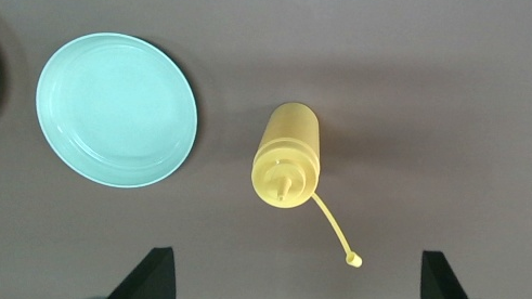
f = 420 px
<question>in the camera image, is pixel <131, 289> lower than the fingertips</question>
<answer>yes</answer>
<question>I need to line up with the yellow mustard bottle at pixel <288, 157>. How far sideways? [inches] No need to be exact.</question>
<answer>left: 1 inch</answer>
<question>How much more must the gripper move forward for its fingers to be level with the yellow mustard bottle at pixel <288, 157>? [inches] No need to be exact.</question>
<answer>9 inches</answer>
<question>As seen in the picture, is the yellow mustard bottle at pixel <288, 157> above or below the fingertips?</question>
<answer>above</answer>
